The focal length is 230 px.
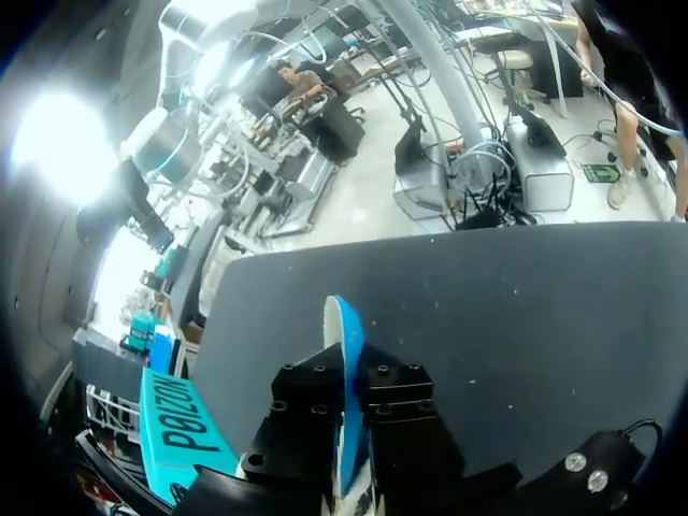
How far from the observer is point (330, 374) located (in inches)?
3.19

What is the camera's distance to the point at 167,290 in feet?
11.41

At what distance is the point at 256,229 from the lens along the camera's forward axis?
2.64m

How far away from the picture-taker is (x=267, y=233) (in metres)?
2.21

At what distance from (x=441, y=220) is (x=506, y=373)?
3.152 ft

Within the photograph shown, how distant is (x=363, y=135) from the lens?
2098mm

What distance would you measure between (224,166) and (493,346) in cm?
374.6

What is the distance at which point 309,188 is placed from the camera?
1.81 meters

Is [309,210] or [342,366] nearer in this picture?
[342,366]

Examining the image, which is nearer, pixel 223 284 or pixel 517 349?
pixel 517 349

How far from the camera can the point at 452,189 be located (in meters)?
0.86

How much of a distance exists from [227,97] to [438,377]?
5974mm

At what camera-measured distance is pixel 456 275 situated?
18.8 cm

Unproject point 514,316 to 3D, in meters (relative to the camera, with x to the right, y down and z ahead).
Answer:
(0.127, 0.040, 0.140)

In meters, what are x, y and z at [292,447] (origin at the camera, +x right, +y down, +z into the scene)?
(-0.017, 0.055, 0.050)

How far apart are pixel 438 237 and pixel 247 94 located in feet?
7.43

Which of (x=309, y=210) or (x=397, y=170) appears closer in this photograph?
(x=397, y=170)
